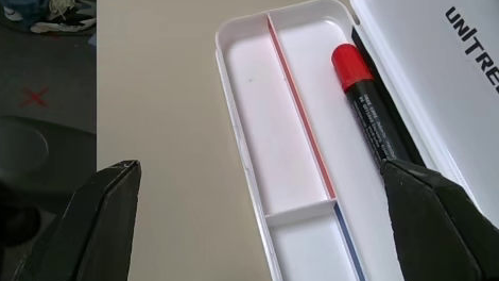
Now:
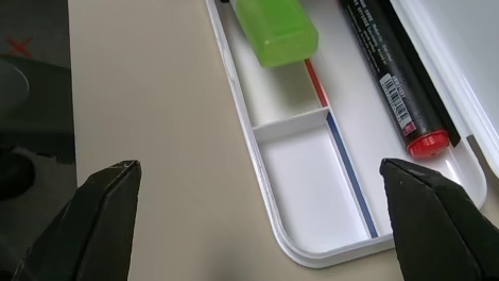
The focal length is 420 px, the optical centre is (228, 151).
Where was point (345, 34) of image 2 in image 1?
[351, 127]
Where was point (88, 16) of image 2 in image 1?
[114, 99]
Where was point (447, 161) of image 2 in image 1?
hidden
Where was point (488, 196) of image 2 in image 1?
out of view
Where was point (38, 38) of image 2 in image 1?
[54, 90]
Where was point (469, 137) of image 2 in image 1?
hidden
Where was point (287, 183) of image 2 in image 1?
[296, 270]
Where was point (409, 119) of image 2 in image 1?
hidden
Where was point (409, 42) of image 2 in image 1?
[410, 139]
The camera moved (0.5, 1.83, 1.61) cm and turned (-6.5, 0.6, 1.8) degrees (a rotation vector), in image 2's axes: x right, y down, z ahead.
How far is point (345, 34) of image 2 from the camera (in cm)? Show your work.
In image 1: (351, 127)
Lens distortion: small
Corrected for the turn = (351, 127) rotated by (6.5, -0.6, -1.8) degrees = (346, 75)
Parallax in y = 75 - 34 = 41 px
Pixels from centre = 75 - 151 = -76 px
Depth = (focal length · move down - pixels from centre · move ahead) / parallax = (420 · 1.83 - (-76) · 1.61) / 41 = (768.6 - (-122.36)) / 41 = 890.96 / 41 = 21.7 cm
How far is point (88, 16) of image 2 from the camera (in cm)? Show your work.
In image 1: (114, 99)
Lens distortion: small
Corrected for the turn = (114, 99) rotated by (6.5, -0.6, -1.8) degrees = (105, 53)
Parallax in y = 53 - 16 = 37 px
Pixels from centre = 53 - 151 = -98 px
Depth = (focal length · move down - pixels from centre · move ahead) / parallax = (420 · 1.83 - (-98) · 1.61) / 37 = (768.6 - (-157.78)) / 37 = 926.38 / 37 = 25.0 cm
